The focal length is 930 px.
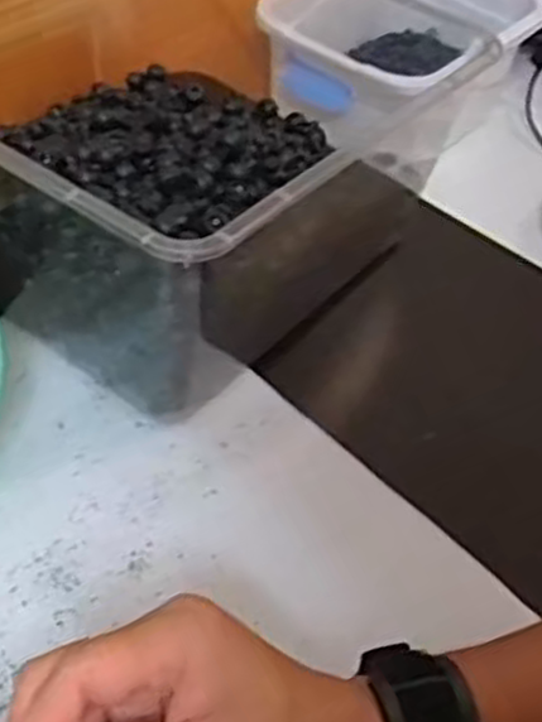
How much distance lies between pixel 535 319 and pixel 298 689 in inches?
13.57

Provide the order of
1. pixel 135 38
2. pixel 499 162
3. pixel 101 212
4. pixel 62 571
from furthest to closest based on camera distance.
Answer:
pixel 499 162 > pixel 135 38 > pixel 62 571 > pixel 101 212

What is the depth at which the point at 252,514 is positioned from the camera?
47.5 cm

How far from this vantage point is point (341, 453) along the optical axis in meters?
0.50

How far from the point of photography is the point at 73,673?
0.959 ft

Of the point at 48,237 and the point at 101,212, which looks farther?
the point at 48,237

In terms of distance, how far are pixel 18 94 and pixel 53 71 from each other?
3.9cm

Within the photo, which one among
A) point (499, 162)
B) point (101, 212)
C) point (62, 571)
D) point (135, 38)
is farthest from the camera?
point (499, 162)

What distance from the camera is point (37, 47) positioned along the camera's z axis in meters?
0.68

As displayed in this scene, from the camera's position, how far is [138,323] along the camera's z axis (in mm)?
459

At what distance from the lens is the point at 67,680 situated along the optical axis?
0.955 feet

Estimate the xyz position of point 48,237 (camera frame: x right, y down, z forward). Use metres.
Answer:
(-0.114, -0.062, 0.470)

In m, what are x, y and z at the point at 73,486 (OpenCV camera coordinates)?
(-0.103, 0.066, 0.480)

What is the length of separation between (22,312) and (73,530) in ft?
0.47

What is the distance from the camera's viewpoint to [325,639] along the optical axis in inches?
17.04

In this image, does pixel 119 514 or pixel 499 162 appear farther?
pixel 499 162

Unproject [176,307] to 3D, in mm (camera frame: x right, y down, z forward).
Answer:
(-45, -25, 441)

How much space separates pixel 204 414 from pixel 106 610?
0.430ft

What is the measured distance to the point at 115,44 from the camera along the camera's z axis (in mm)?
741

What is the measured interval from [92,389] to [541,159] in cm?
60.1

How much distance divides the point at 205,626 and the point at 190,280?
17.8 cm

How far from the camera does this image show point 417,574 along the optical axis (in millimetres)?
457
